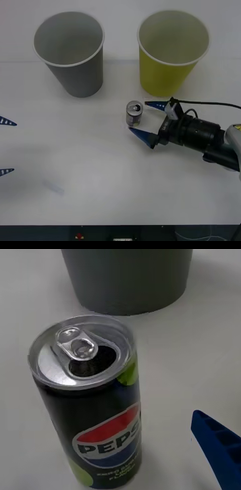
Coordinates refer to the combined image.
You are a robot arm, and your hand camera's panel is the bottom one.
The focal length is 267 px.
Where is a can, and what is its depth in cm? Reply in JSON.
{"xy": [92, 404], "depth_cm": 11.4}
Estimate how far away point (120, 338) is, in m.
0.129
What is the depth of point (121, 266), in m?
0.280
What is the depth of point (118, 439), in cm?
13.6
